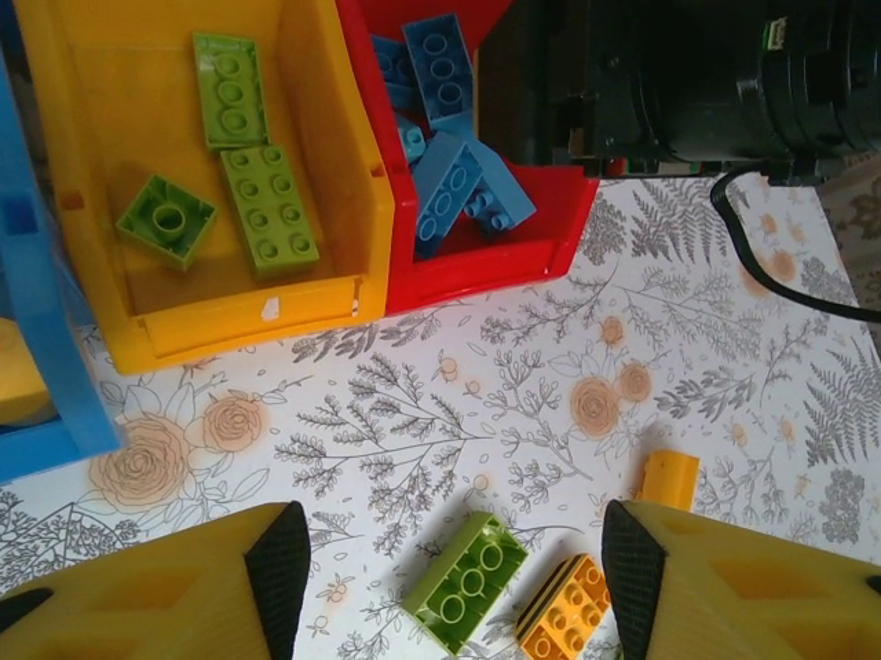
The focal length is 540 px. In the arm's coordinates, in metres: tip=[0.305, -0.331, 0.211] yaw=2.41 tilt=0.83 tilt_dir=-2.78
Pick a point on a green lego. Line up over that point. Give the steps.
Green lego: at (467, 582)
Spot straight below the gripper: (279, 494)
Offset right in the picture ≈ 0.095 m
Offset up in the picture ≈ -0.045 m
Picture right, in the arm's axes = (cos(yaw), sin(yaw)) = (cos(2.41), sin(2.41)) = (-0.744, 0.668)
Picture up, in the arm's axes = (-sin(yaw), cos(yaw)) = (-0.668, -0.744)
Move = offset right × picture right + offset up × picture up = 0.095 × (-0.744, 0.668) + (-0.045) × (-0.668, -0.744) = (-0.041, 0.097) m
New position = tip + move = (0.305, -0.331) + (-0.041, 0.097) = (0.264, -0.234) m
Length of the move = √((-0.041)² + 0.097²) = 0.105 m
Already lined up (within 0.02 m)? 0.105 ≥ 0.02, so no
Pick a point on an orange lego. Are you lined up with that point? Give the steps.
Orange lego: at (565, 626)
Spot straight below the gripper: (279, 494)
Offset right in the picture ≈ 0.149 m
Offset up in the picture ≈ -0.072 m
Picture right, in the arm's axes = (cos(yaw), sin(yaw)) = (cos(2.41), sin(2.41)) = (-0.744, 0.668)
Picture up, in the arm's axes = (-sin(yaw), cos(yaw)) = (-0.668, -0.744)
Move = offset right × picture right + offset up × picture up = 0.149 × (-0.744, 0.668) + (-0.072) × (-0.668, -0.744) = (-0.063, 0.153) m
New position = tip + move = (0.305, -0.331) + (-0.063, 0.153) = (0.242, -0.178) m
Length of the move = √((-0.063)² + 0.153²) = 0.165 m
Lined up (within 0.02 m)? 0.165 ≥ 0.02, so no
